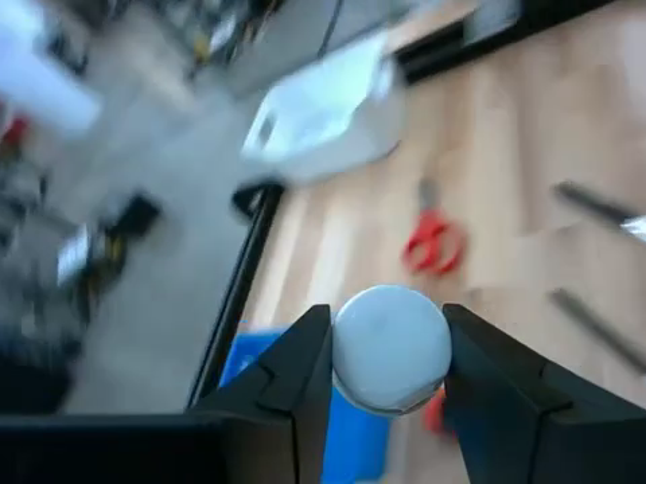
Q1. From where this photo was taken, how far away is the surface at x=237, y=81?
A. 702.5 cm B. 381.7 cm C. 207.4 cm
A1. B

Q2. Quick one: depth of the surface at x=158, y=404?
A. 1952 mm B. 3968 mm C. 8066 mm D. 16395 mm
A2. A

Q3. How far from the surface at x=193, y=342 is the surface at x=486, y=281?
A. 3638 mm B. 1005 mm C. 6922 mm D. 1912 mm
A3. D

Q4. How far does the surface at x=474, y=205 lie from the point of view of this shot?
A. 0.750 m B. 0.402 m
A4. B

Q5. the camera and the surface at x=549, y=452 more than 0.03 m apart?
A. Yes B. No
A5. A

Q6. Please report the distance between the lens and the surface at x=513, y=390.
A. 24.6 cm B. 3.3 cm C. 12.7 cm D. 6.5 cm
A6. D

